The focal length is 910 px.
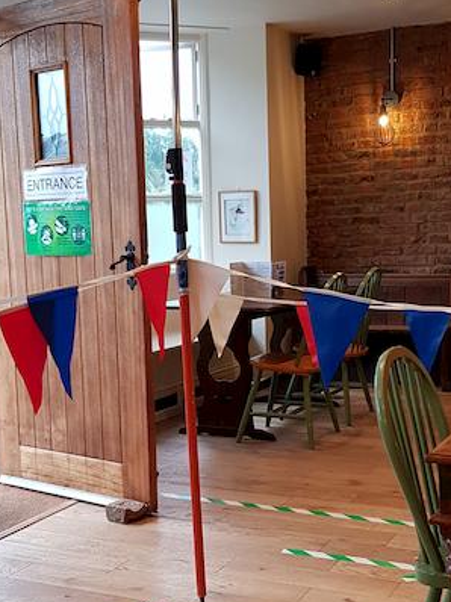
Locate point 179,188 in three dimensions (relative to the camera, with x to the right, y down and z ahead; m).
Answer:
(-0.14, -0.35, 2.86)

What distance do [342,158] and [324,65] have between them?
2.29ft

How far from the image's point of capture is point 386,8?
6062mm

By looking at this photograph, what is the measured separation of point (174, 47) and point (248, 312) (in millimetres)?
2524

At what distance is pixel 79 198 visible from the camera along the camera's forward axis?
3729 mm

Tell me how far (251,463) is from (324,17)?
131 inches

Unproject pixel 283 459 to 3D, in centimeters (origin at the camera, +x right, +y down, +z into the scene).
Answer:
(30, 81, 458)

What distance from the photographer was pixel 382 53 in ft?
21.9

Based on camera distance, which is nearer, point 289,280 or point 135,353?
point 135,353

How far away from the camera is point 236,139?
655 centimetres

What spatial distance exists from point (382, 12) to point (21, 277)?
3.47 meters

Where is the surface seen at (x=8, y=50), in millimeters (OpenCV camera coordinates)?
(-922, -1061, 3937)

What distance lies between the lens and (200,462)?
4.62m

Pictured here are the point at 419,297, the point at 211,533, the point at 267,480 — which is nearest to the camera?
the point at 211,533

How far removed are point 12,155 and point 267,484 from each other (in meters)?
1.86

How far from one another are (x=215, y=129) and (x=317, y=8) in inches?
43.9

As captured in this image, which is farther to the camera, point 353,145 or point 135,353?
point 353,145

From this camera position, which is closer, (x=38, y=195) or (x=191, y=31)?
(x=38, y=195)

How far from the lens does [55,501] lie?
389 centimetres

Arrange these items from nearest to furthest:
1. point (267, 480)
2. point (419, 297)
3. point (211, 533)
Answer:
point (211, 533) → point (267, 480) → point (419, 297)

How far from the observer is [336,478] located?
166 inches

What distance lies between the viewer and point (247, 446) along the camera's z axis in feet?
16.0

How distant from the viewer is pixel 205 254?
6.78 m
